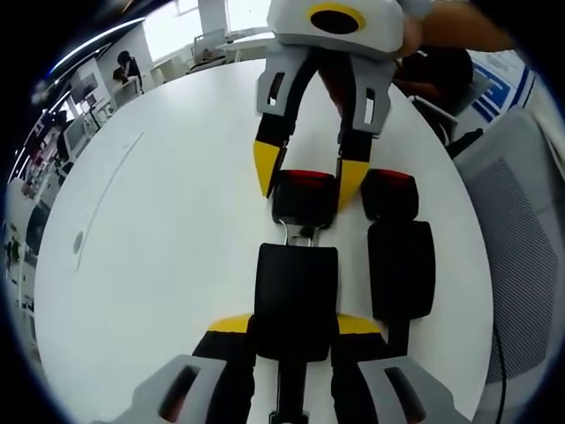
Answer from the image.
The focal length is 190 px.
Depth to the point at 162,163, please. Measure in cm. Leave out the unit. 20.1
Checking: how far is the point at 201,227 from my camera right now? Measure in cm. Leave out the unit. 15.8
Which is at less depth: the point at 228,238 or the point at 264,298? point at 264,298
